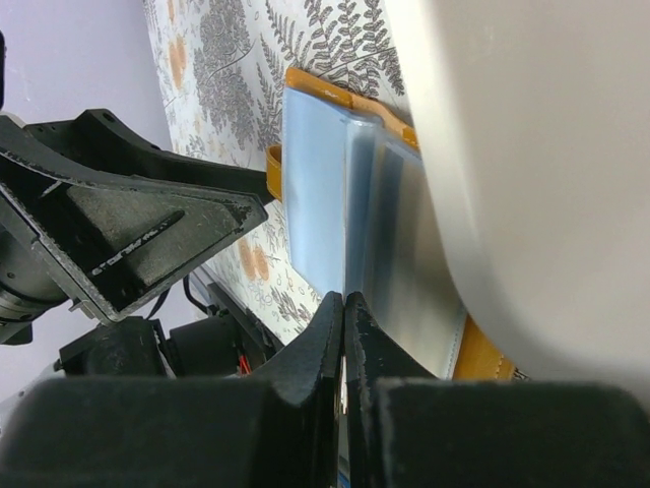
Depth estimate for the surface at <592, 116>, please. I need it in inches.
Approximately 3.7 inches.
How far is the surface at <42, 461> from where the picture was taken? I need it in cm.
Somewhere near 3.1 centimetres.
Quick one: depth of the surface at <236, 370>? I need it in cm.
It's 43.1 centimetres away.
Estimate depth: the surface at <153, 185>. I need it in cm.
20.2 centimetres from the camera.
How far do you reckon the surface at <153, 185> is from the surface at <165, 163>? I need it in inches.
Close to 2.3 inches.
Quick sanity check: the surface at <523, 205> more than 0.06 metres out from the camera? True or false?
true
